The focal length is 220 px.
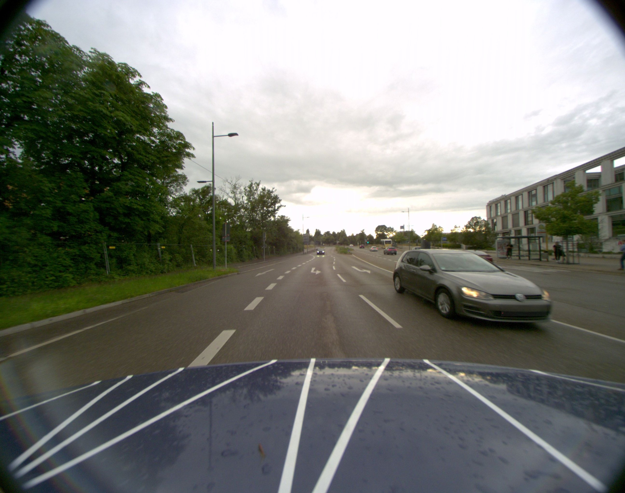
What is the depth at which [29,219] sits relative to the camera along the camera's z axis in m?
8.58

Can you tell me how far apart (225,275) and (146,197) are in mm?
6644

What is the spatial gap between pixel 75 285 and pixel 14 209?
347cm

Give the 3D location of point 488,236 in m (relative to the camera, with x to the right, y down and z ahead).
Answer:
(34.76, -2.43, 43.77)

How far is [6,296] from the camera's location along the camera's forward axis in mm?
7581

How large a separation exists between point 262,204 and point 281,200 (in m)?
6.07

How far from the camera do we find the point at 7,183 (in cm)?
787

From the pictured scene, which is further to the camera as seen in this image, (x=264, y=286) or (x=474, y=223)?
(x=474, y=223)

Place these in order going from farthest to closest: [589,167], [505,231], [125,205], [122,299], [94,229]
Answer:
[505,231] → [589,167] → [125,205] → [94,229] → [122,299]

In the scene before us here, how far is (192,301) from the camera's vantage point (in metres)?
7.64

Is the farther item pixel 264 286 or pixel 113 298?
pixel 264 286

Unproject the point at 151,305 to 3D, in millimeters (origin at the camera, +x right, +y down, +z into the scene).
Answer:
(-5416, 1891, 7312)

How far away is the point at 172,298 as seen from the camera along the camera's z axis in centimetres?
828

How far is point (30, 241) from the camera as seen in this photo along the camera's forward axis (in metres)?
8.54

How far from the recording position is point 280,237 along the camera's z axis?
144 ft

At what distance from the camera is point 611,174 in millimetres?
31487

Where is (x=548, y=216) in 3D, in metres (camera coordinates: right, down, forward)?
(18.90, -2.64, 17.64)

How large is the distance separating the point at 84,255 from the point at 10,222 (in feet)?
8.50

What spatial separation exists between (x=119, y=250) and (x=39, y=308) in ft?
28.8

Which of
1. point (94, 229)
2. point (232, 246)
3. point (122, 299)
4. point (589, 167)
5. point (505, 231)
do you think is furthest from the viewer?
point (505, 231)

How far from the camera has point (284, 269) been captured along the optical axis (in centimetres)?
1871

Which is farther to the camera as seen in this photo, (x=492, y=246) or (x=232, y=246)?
(x=492, y=246)

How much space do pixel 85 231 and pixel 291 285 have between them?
9949 millimetres
